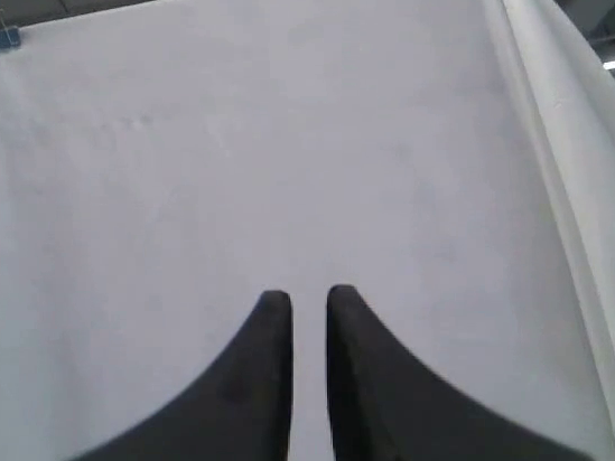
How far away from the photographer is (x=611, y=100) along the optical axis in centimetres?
67.0

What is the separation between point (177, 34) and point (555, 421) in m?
0.748

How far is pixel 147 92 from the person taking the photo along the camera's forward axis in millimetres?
817

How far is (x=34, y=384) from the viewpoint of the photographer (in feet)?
2.354

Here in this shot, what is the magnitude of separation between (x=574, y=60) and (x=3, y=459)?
0.872 m

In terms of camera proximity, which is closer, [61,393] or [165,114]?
[61,393]

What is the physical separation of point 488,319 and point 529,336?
5.2 centimetres

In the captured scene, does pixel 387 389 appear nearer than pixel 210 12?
Yes

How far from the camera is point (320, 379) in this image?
2.340 ft

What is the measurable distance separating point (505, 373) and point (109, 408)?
500mm

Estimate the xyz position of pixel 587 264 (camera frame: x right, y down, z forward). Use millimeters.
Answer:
(347, 41, 709)

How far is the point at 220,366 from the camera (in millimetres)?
85

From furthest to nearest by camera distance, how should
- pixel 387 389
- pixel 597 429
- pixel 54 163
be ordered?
1. pixel 54 163
2. pixel 597 429
3. pixel 387 389

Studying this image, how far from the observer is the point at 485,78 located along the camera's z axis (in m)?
0.795

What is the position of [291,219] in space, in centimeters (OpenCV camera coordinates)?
(-2.2, -1.5, 75.5)

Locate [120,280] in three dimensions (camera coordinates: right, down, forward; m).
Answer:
(-0.252, 0.067, 0.743)

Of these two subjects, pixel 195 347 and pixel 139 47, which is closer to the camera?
pixel 195 347

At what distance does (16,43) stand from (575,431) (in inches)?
37.40

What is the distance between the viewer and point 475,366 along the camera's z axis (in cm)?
71.6

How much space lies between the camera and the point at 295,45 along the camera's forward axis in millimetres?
829

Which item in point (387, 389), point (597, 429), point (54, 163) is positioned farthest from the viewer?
point (54, 163)

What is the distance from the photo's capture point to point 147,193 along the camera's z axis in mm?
774

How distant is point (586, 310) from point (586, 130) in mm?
225
